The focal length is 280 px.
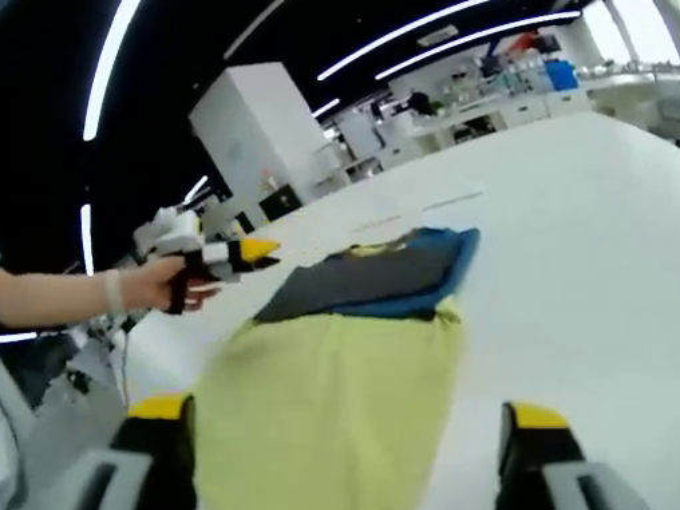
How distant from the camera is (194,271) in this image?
14.23 inches

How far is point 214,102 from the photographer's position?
273.7 centimetres

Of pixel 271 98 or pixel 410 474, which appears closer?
pixel 410 474

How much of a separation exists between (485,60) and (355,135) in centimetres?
437.2

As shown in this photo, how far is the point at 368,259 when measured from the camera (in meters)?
0.41

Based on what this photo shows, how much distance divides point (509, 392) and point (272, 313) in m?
0.36

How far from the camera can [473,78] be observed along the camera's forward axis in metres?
4.48

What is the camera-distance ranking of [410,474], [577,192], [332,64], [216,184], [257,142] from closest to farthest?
1. [410,474]
2. [577,192]
3. [257,142]
4. [216,184]
5. [332,64]

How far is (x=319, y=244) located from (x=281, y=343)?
1.143ft

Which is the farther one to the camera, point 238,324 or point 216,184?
point 216,184

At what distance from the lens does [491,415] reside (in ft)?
0.45

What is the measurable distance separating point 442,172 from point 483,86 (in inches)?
216.58

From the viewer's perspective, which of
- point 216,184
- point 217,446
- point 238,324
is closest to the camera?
point 217,446

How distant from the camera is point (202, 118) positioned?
293.9 cm

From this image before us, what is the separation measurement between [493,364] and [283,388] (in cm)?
20.7

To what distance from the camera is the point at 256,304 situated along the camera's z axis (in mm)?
521

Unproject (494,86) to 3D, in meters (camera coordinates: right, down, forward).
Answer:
(3.007, -3.378, 4.181)

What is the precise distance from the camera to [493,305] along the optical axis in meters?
0.21

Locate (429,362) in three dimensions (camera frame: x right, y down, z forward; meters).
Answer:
(0.071, 0.084, 0.203)

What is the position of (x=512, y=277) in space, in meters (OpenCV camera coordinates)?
(0.158, 0.019, 0.223)

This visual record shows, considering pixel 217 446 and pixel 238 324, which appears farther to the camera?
pixel 238 324

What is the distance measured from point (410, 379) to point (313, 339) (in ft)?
0.48

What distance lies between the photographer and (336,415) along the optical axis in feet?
0.67
